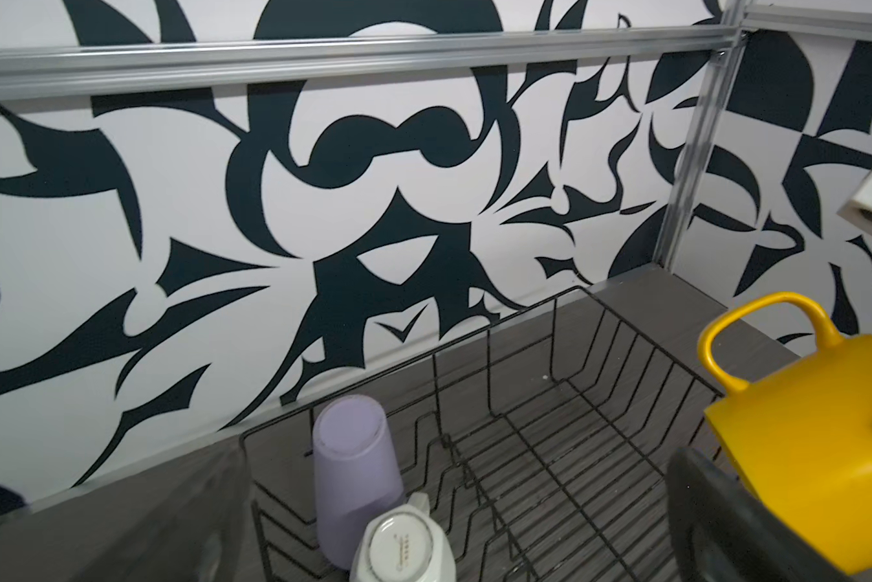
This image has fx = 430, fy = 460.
1. If a background remover erased everything farther away than the nearer of the yellow mug and the lilac tumbler, would the yellow mug survive?
yes
2. Counting pixel columns from the left edge, does the yellow mug sit in a lower-numbered column than the lilac tumbler?
no
3. Splitting the photo into two halves along a vertical line through the gripper, is the yellow mug found in the right or left part?
right
4. If the camera may only move in a straight line, which of the lilac tumbler or the yellow mug is the shorter trip to bump?
the yellow mug
5. Do you disagree or agree: the gripper isn't to the right of the lilac tumbler in the wrist camera image.
disagree
